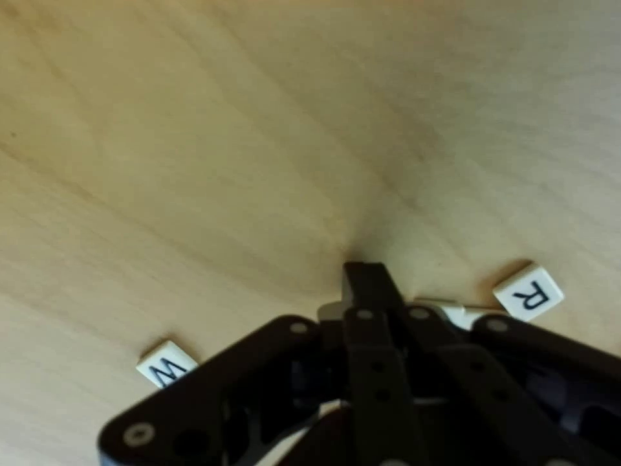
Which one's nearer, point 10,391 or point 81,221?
point 81,221
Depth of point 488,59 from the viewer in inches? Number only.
6
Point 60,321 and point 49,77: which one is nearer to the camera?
point 49,77
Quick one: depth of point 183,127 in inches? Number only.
6
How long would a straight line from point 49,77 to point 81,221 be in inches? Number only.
2
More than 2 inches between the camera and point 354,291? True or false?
true
